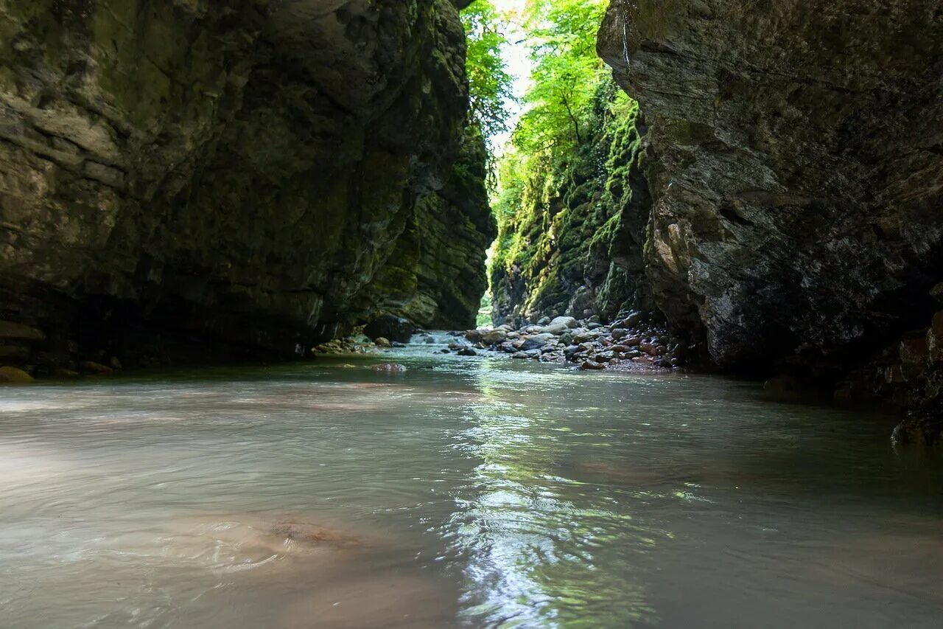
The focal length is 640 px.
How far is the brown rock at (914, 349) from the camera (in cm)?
407.0
